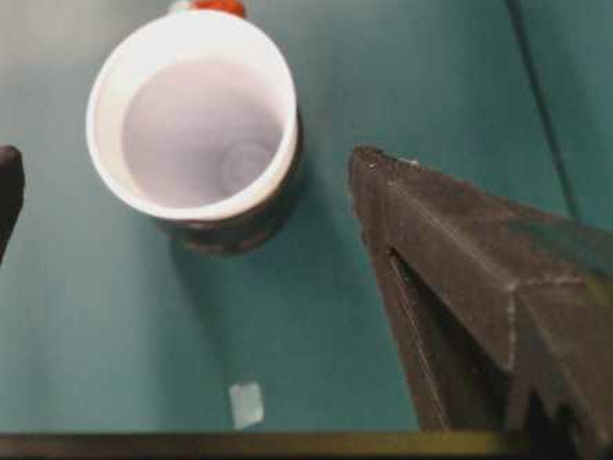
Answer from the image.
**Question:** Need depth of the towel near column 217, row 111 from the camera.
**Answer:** no towel visible

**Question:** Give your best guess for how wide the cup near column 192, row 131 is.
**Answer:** ~7.6 centimetres

